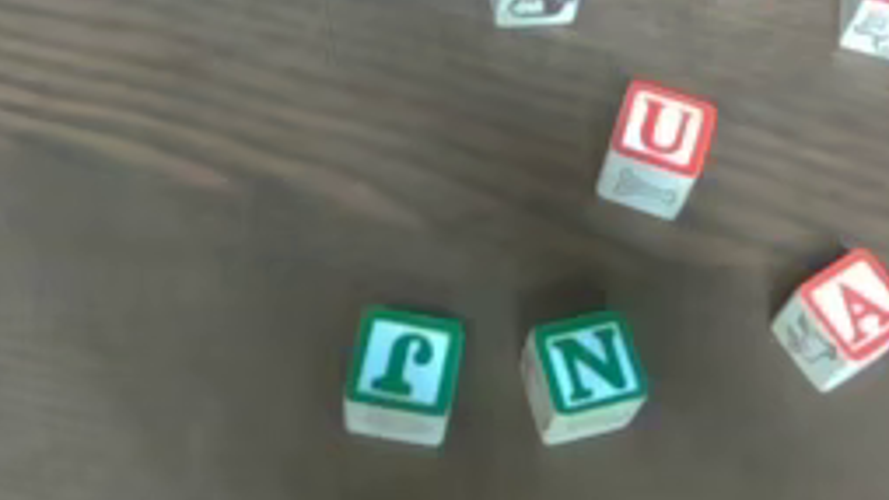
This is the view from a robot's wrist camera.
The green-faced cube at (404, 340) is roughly 1.1 in across.
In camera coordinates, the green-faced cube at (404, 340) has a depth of 13.0 in.
